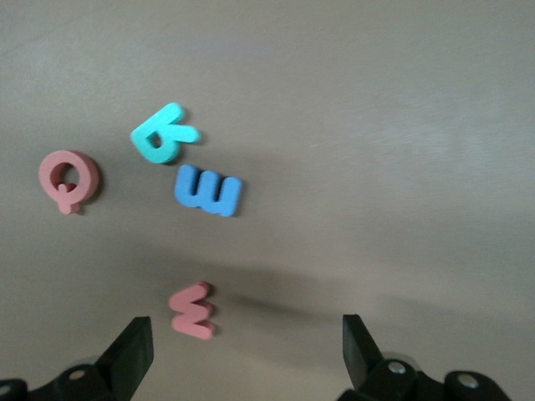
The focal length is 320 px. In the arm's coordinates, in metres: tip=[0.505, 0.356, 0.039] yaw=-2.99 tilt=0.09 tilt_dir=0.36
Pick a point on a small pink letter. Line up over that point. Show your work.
Small pink letter: at (193, 312)
Spot straight below the gripper: (257, 287)
Offset right in the picture ≈ -0.040 m
Offset up in the picture ≈ -0.014 m
Picture right, in the arm's axes = (cos(yaw), sin(yaw)) = (cos(-2.99), sin(-2.99)) = (-0.989, -0.151)
Picture up, in the arm's axes = (-sin(yaw), cos(yaw)) = (0.151, -0.989)
Move = offset right × picture right + offset up × picture up = -0.040 × (-0.989, -0.151) + (-0.014) × (0.151, -0.989) = (0.037, 0.020) m
Target = tip + move = (0.505, 0.356) + (0.037, 0.020) = (0.542, 0.376) m
Length of the move = √(0.037² + 0.020²) = 0.042 m
Lined up to begin with (within 0.02 m)? 0.042 ≥ 0.02, so no
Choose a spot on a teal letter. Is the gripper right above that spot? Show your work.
Teal letter: at (160, 136)
Spot straight below the gripper: (257, 287)
Offset right in the picture ≈ -0.053 m
Offset up in the picture ≈ 0.094 m
Picture right, in the arm's axes = (cos(yaw), sin(yaw)) = (cos(-2.99), sin(-2.99)) = (-0.989, -0.151)
Picture up, in the arm's axes = (-sin(yaw), cos(yaw)) = (0.151, -0.989)
Move = offset right × picture right + offset up × picture up = -0.053 × (-0.989, -0.151) + 0.094 × (0.151, -0.989) = (0.067, -0.085) m
Target = tip + move = (0.505, 0.356) + (0.067, -0.085) = (0.572, 0.271) m
Length of the move = √(0.067² + (-0.085)²) = 0.108 m
Lined up (within 0.02 m)? 0.108 ≥ 0.02, so no
